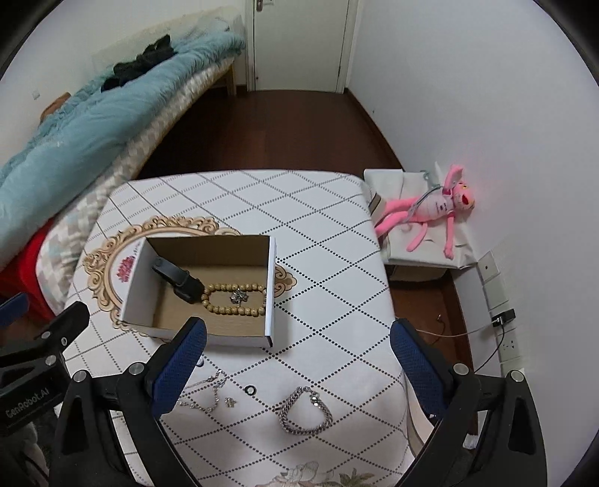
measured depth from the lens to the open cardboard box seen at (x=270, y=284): 235 millimeters.
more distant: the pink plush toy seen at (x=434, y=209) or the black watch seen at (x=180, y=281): The pink plush toy.
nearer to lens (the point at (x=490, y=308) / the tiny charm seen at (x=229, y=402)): The tiny charm seen at (x=229, y=402).
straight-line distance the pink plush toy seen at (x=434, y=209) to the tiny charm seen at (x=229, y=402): 768 millimeters.
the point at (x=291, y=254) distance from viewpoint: 338 millimeters.
